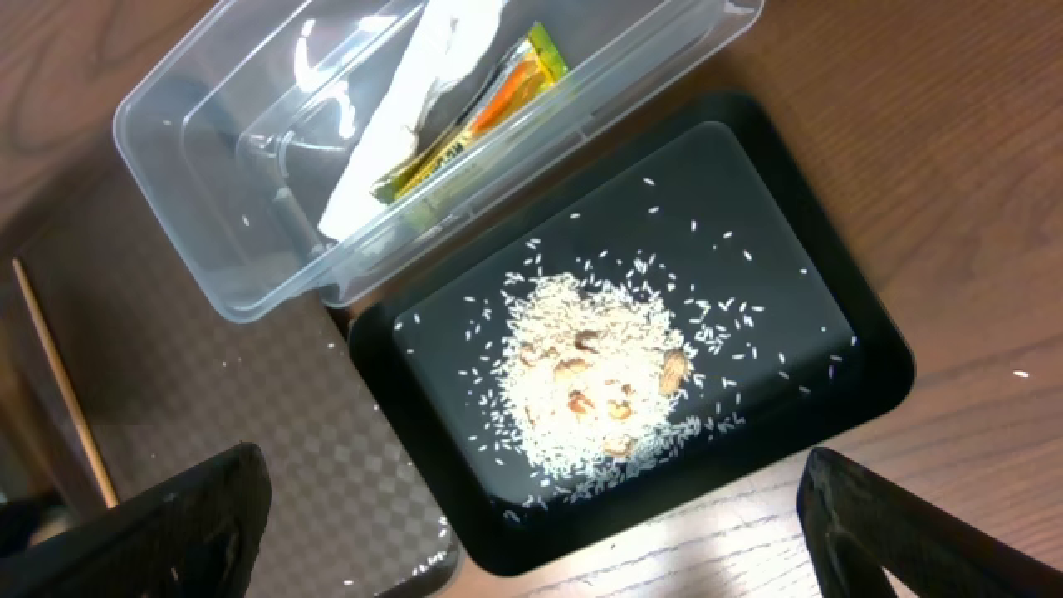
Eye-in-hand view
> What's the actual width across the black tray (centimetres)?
~19.9 cm.
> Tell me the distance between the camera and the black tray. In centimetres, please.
~30.7 cm.
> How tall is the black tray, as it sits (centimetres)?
~1.7 cm.
